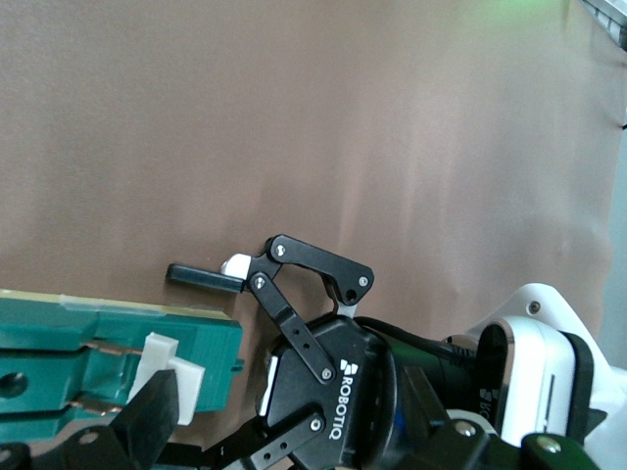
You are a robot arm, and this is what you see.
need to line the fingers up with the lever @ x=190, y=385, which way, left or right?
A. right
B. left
B.
